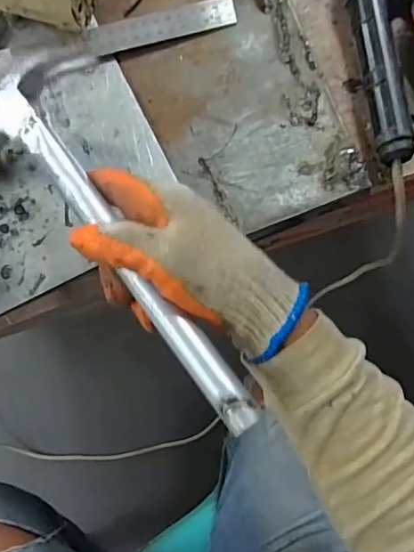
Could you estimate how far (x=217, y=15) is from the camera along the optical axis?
1.455ft

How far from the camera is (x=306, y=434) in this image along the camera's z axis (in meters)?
0.34

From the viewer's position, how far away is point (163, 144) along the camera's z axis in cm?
42.5

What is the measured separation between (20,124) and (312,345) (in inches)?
10.21

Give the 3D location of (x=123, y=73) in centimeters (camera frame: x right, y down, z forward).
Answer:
(-7.2, -16.8, 43.8)

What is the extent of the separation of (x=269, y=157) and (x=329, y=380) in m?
0.19

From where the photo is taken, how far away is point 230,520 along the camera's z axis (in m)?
0.55

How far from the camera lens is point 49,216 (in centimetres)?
40.9

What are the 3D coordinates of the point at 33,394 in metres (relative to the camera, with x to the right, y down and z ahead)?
(-0.380, 0.261, 1.043)

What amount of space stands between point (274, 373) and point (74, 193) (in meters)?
0.18

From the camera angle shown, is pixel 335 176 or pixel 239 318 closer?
pixel 239 318

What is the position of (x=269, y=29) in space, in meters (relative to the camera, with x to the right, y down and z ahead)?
(0.049, -0.200, 0.442)

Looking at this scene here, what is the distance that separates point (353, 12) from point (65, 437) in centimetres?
92.8

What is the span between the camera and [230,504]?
1.833 feet

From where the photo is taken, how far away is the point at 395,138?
1.352 ft

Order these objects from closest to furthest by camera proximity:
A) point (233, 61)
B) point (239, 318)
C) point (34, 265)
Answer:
point (239, 318), point (34, 265), point (233, 61)

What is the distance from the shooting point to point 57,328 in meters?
1.07

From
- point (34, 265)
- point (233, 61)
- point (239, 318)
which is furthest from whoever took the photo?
point (233, 61)

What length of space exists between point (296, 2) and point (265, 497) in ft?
1.58

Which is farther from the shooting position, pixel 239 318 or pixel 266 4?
pixel 266 4

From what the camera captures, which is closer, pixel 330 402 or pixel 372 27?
pixel 330 402

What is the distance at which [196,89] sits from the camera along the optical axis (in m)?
0.43
